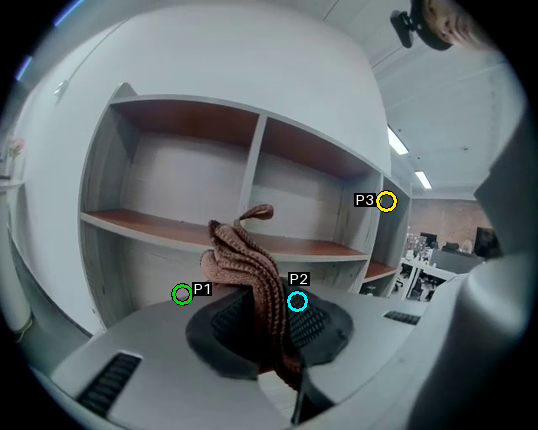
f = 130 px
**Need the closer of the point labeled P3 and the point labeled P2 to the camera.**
The point labeled P2.

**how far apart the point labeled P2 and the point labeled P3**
0.601 m.

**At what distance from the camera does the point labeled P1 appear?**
0.265 m.

